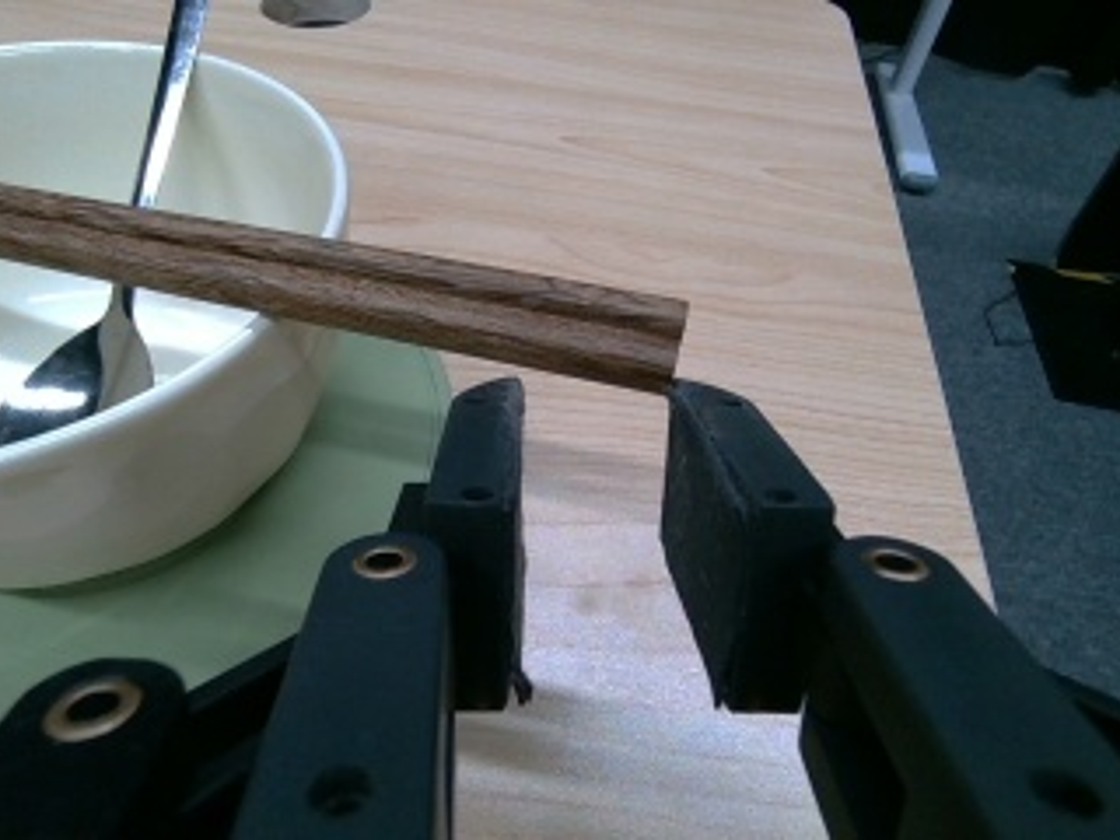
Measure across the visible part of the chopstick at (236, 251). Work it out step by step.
True size ≈ 1.2 cm
Opposite edges: (227, 303), (242, 224)
Apparent size = sqrt((242 - 227)^2 + (303 - 224)^2) = 80 px
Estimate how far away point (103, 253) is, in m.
0.113
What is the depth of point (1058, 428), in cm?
106.6
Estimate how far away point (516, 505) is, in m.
0.079
